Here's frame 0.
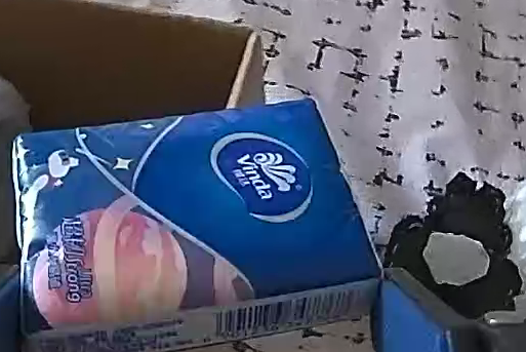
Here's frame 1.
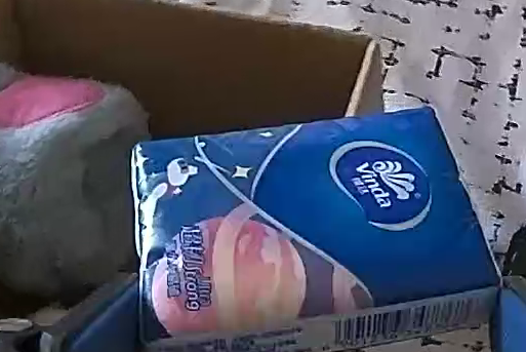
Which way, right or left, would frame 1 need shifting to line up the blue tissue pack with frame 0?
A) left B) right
A)
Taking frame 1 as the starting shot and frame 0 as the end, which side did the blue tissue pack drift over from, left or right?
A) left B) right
B)
